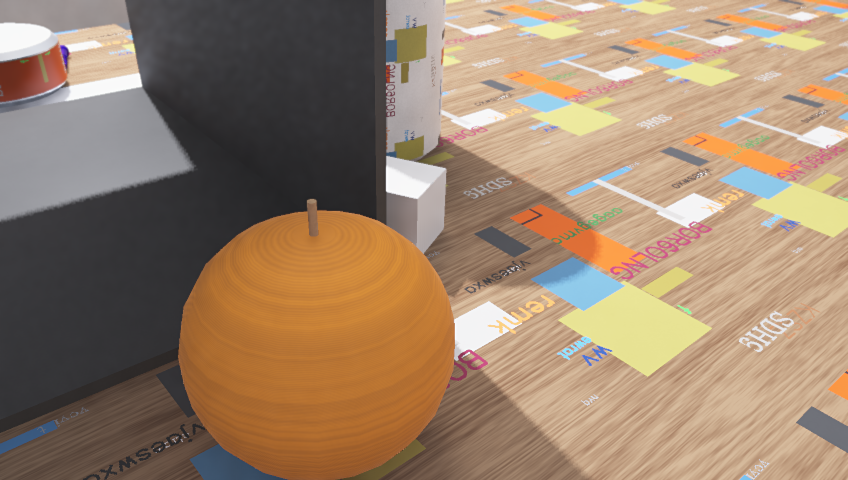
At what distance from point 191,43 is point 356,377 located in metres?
0.280

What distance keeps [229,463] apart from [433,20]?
24.3 centimetres

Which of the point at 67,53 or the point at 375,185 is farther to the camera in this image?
the point at 67,53

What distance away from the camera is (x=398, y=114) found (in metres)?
0.373

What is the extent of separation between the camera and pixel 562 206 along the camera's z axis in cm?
36.2

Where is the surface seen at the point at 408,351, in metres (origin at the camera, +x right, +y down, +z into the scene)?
(-0.004, 0.029, 0.180)

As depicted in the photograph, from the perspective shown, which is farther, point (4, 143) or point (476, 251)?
point (4, 143)

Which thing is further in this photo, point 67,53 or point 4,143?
point 67,53

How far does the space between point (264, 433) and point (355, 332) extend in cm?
3.4

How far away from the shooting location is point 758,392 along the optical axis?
24.8cm

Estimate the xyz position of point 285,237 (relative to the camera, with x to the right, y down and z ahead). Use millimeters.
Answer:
(-37, -1, 189)

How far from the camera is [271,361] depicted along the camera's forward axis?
17.0 cm

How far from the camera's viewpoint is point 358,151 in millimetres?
281

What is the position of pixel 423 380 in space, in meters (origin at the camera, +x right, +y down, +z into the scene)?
(0.000, 0.037, 0.184)

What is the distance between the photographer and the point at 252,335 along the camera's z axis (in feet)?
0.563

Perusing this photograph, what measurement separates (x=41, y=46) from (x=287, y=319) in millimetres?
392

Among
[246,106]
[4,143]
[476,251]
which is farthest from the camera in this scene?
[4,143]

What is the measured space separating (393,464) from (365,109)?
13.0 cm

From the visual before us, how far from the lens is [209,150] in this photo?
1.297 ft

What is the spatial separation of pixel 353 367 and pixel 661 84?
43.6cm

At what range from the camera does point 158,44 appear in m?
0.428

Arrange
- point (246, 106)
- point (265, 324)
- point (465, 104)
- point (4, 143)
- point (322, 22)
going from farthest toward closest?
point (465, 104), point (4, 143), point (246, 106), point (322, 22), point (265, 324)

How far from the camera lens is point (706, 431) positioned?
0.759ft
